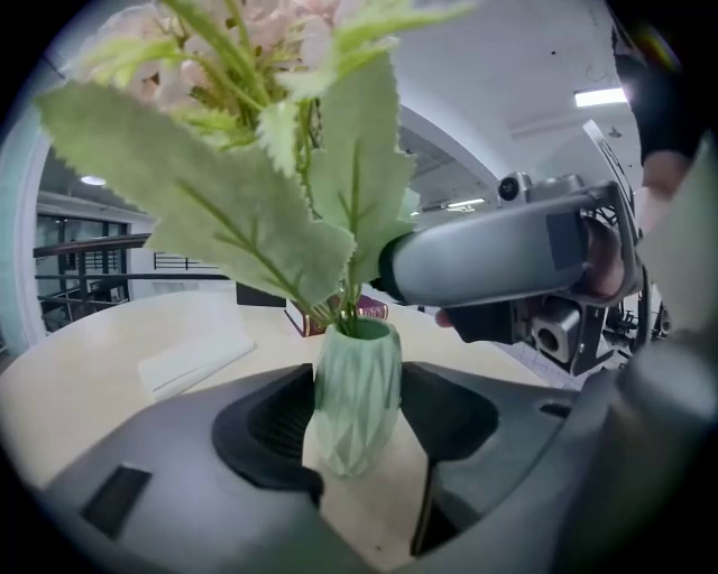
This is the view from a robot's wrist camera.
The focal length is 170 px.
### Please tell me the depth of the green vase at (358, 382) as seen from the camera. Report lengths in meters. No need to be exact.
0.07

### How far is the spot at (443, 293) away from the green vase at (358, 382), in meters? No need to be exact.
0.05

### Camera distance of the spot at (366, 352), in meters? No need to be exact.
0.07

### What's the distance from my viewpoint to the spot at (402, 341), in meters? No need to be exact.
0.33

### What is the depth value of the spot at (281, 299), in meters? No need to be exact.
0.44

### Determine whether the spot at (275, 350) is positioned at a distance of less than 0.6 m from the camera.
Yes.

